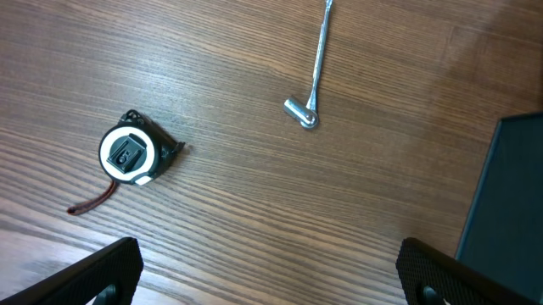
1. Is the camera closer to the point at <348, 253> than to the point at <409, 290>? Reply YES or NO.
NO.
2. Range to the tape measure at <129, 155> (centimeters)? Number only.
22.8
3. Need depth of the point at <428, 186> from the camera. Measure in centimeters. Number only.
27.2
4. What depth does the camera see the point at <97, 152> at (centimeters)? Number only.
26.1
